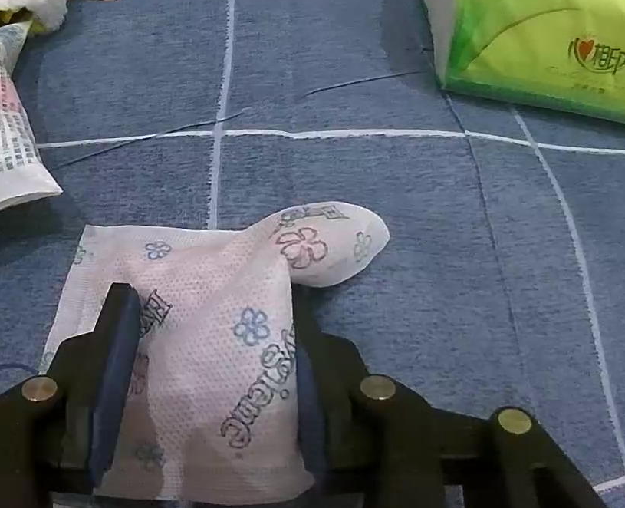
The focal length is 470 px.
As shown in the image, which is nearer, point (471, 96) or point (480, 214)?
point (480, 214)

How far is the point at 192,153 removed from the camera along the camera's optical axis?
15.6 centimetres

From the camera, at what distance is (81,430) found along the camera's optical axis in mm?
69

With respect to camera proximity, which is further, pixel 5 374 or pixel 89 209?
pixel 89 209

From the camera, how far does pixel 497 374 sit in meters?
0.12

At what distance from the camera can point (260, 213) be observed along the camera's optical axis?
145mm

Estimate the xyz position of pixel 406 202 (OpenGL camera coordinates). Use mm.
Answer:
(31, 16, -152)

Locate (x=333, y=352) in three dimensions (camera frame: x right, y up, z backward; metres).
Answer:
(0.005, -0.020, -0.098)

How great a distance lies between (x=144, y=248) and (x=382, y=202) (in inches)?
2.95

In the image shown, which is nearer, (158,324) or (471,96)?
(158,324)

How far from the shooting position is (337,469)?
72 mm

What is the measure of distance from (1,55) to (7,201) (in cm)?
7.2

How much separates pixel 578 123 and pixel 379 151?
0.10 metres

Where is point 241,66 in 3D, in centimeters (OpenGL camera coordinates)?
(-2.7, 7.7, -18.2)

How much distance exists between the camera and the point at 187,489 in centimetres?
9.7

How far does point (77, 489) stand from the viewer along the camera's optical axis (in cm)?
6.4

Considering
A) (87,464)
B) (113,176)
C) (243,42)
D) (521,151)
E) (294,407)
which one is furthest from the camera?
(243,42)

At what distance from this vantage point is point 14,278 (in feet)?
0.41

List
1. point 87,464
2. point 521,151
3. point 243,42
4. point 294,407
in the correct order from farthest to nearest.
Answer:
point 243,42 → point 521,151 → point 294,407 → point 87,464

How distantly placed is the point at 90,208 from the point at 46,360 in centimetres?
5.3

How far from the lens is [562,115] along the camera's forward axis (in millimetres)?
182

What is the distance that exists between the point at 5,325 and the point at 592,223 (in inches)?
7.83

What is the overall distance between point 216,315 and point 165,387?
0.02 m
